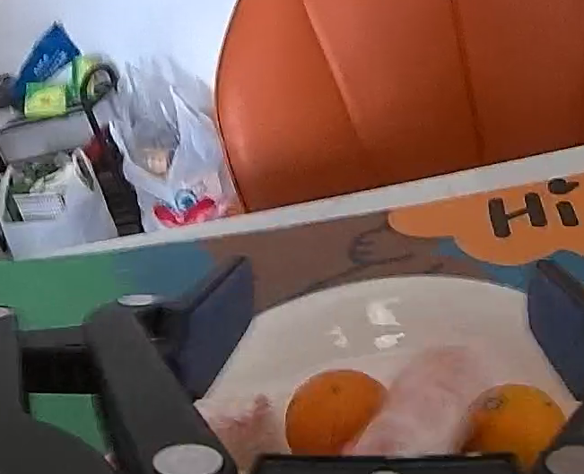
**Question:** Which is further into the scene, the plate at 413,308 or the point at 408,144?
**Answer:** Looks like the point at 408,144.

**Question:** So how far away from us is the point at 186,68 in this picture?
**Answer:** 193.0 cm.

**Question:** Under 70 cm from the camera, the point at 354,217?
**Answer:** Yes.

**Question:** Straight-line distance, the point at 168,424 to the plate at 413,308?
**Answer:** It comes to 22.7 cm.

